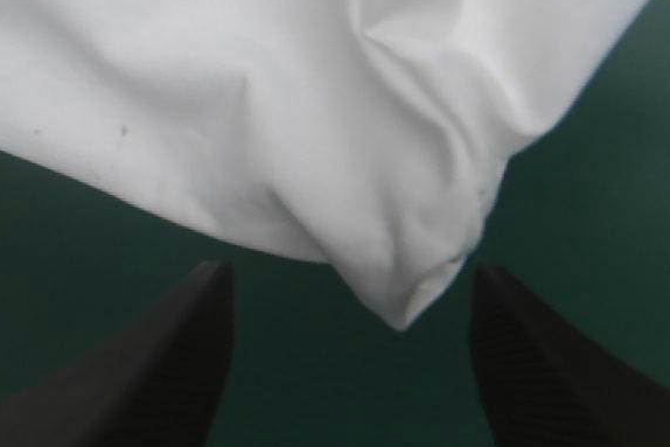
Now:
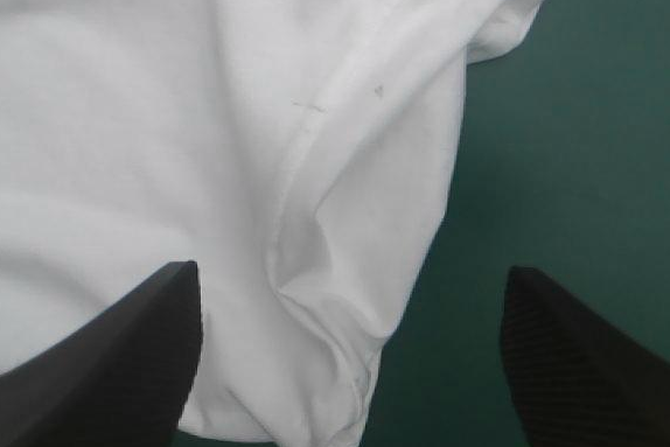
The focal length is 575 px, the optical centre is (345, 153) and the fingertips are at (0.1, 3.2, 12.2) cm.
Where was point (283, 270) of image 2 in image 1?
out of view
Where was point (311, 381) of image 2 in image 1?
[404, 187]
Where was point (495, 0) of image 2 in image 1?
out of view
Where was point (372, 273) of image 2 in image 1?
[535, 29]
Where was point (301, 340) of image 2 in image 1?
[393, 122]
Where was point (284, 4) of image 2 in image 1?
out of view
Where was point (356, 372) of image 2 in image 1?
[483, 179]
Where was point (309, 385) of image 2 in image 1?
[401, 194]
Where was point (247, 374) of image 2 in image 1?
[299, 171]
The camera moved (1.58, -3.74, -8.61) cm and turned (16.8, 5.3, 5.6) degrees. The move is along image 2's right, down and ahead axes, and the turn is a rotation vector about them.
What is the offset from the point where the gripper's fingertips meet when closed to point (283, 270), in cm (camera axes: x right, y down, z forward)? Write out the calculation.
Same point in image 1: out of view, so can't triangulate
Depth ~ 20.4 cm
Right of the camera = (x - centre x) * depth / focal length = (283 - 345) * 20.4 / 575 = -2.2 cm
Down from the camera = (y - centre y) * depth / focal length = (270 - 153) * 20.4 / 575 = 4.2 cm
Offset = (right, down, depth) - fingertips = (-2.2, 4.2, 20.4) - (0.1, 3.2, 12.2) = (-2.3, 1.0, 8.2) cm
Would closing now pinch that exact spot? no
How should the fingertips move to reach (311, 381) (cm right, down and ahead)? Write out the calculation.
Same point in image 1: (404, 187)
Lens distortion: small
With the camera's turn undone = (404, 187) rotated by (-16.8, -5.3, -5.6) degrees = (364, 360)
Parallax in x = 364 - 311 = 53 px
Pixels from centre = 364 - 345 = 19 px
Depth = (focal length * move right - pixels from centre * move ahead) / parallax = (575 * 1.58 - 19 * (-8.61)) / 53 = (908.5 - (-163.59)) / 53 = 1072.09 / 53 = 20.2 cm
Right of the camera = (x - centre x) * depth / focal length = (311 - 345) * 20.2 / 575 = -1.2 cm
Down from the camera = (y - centre y) * depth / focal length = (381 - 153) * 20.2 / 575 = 8.0 cm
Offset = (right, down, depth) - fingertips = (-1.2, 8.0, 20.2) - (0.1, 3.2, 12.2) = (-1.3, 4.8, 8.0) cm
Would closing now pinch that exact spot? no
